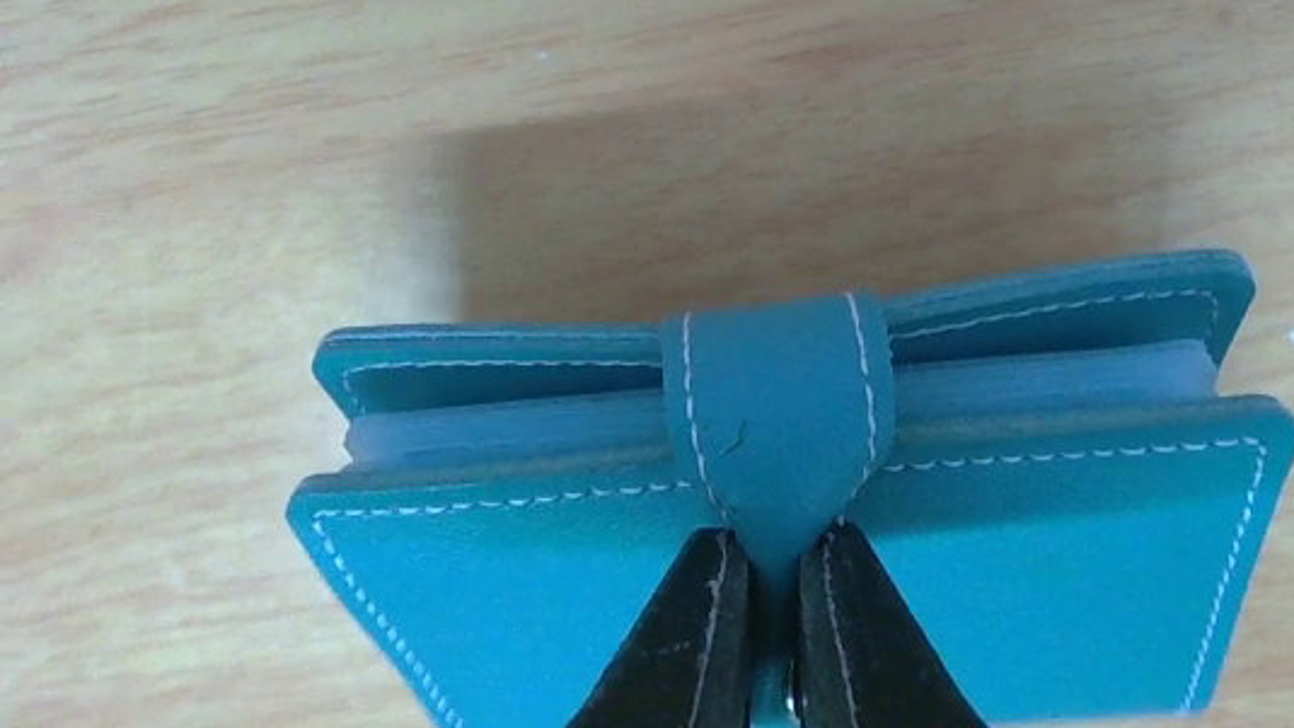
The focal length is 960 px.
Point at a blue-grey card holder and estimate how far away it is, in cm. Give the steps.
Location: (1067, 533)
Opposite edges: (317, 568), (1286, 479)
Apparent size = sqrt((1286 - 317)^2 + (568 - 479)^2) = 973 px
True size ≈ 9.9 cm
Depth = focal length * true size / apparent size = 960 * 9.9 / 973 = 9.8 cm
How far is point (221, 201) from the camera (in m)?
0.126
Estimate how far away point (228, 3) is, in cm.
11.7
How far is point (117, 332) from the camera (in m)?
0.133
